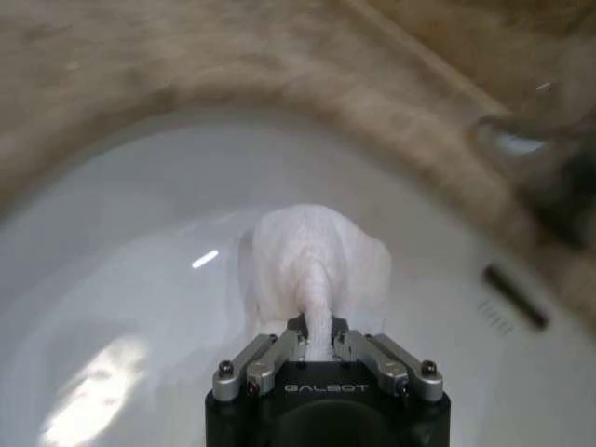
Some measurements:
pixel of the towel - (317, 265)
